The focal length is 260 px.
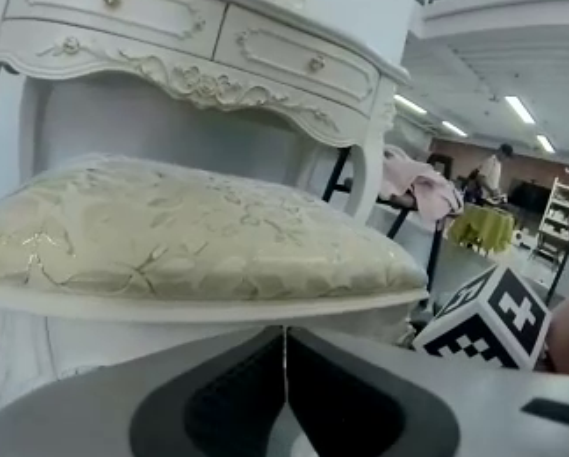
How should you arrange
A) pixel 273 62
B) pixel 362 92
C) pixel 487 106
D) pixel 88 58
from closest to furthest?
1. pixel 88 58
2. pixel 273 62
3. pixel 362 92
4. pixel 487 106

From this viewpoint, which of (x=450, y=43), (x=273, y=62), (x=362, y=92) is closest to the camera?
(x=273, y=62)

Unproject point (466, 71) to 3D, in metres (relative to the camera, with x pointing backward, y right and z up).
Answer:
(-3.011, 2.659, 2.222)

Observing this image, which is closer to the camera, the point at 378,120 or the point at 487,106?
the point at 378,120

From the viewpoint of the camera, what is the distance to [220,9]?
40.3cm

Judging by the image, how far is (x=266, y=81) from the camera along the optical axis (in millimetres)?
492

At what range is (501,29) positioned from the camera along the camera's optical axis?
5.738 feet

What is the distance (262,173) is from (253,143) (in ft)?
0.430

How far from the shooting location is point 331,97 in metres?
0.543

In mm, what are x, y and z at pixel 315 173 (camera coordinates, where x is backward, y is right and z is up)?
(-1030, 122, 218)

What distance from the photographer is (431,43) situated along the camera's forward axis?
2.561 metres

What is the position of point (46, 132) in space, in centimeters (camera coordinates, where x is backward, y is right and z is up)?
(-65.3, -77.2, 29.1)

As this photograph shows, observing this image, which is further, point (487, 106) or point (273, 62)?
point (487, 106)

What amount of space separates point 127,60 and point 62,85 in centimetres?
49.6

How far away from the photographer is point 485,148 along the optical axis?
15.460 ft

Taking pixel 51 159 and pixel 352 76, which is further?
pixel 51 159

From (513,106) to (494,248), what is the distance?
2.351 m

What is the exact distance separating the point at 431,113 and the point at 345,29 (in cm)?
489.8

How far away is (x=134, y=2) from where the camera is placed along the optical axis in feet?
1.092

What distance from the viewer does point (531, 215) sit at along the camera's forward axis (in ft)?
13.996

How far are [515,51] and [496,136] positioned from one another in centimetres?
316.6

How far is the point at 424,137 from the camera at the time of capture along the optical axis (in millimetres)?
5090

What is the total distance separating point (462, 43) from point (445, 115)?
266.7cm
